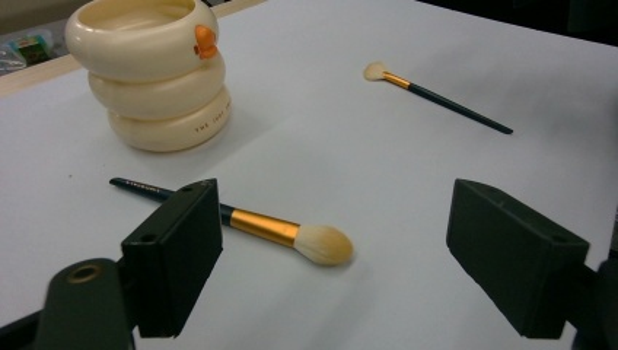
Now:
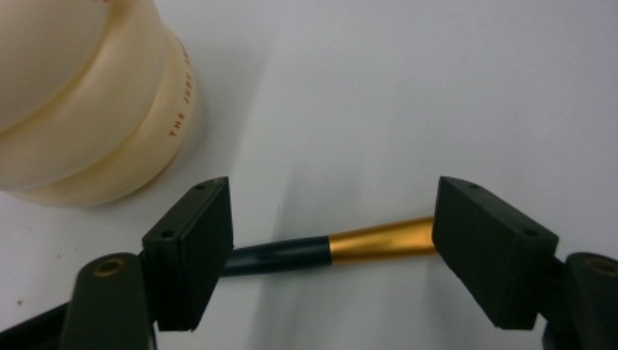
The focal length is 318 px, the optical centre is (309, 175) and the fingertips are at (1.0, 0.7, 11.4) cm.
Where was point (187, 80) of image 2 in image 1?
[220, 113]
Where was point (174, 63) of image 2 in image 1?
[218, 103]
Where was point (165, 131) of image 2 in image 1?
[193, 127]
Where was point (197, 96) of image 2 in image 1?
[223, 124]
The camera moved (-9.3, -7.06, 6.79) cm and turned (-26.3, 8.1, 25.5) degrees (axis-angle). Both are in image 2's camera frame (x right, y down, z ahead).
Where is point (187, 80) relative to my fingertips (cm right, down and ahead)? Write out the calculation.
Match in image 1: (220, 113)
Lens distortion: small
Corrected for the turn = (220, 113) rotated by (26.3, -8.1, -25.5) degrees = (86, 3)
Disparity in x = 86 - 187 = -101 px
Pixels from centre = 86 - 309 = -223 px
Depth = (focal length · move right - pixels from centre · move ahead) / disparity = (318 · (-9.3) - (-223) · 6.79) / (-101) = (-2957.4 - (-1514.17)) / (-101) = -1443.23 / (-101) = 14.3 cm
Right of the camera = (x - centre x) · depth / focal length = (187 - 309) · 14.3 / 318 = -5.5 cm
Down from the camera = (y - centre y) · depth / focal length = (80 - 175) · 14.3 / 318 = -4.3 cm
Offset = (right, down, depth) - fingertips = (-5.5, -4.3, 14.3) - (1.0, 0.7, 11.4) = (-6.5, -5.0, 2.9) cm
Would the fingertips close on that exact spot? no
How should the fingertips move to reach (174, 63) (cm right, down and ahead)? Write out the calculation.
Match in image 1: (218, 103)
Lens distortion: small
Corrected for the turn = (218, 103) rotated by (26.3, -8.1, -25.5) degrees = (74, -10)
Disparity in x = 74 - 174 = -100 px
Pixels from centre = 74 - 309 = -235 px
Depth = (focal length · move right - pixels from centre · move ahead) / disparity = (318 · (-9.3) - (-235) · 6.79) / (-100) = (-2957.4 - (-1595.65)) / (-100) = -1361.75 / (-100) = 13.6 cm
Right of the camera = (x - centre x) · depth / focal length = (174 - 309) · 13.6 / 318 = -5.8 cm
Down from the camera = (y - centre y) · depth / focal length = (63 - 175) · 13.6 / 318 = -4.8 cm
Offset = (right, down, depth) - fingertips = (-5.8, -4.8, 13.6) - (1.0, 0.7, 11.4) = (-6.8, -5.5, 2.2) cm
Would the fingertips close on that exact spot? no
